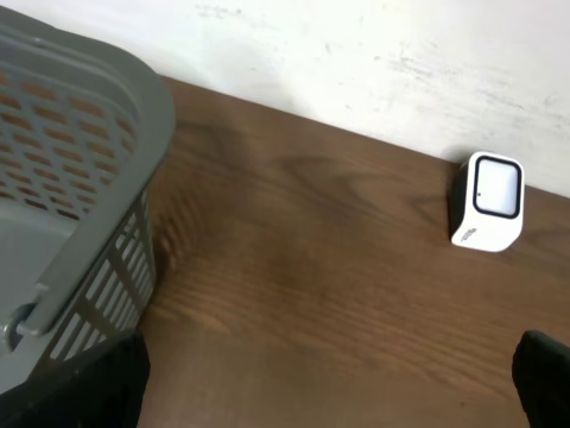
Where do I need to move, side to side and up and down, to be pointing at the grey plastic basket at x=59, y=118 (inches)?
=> 9.2 left and 0.0 up
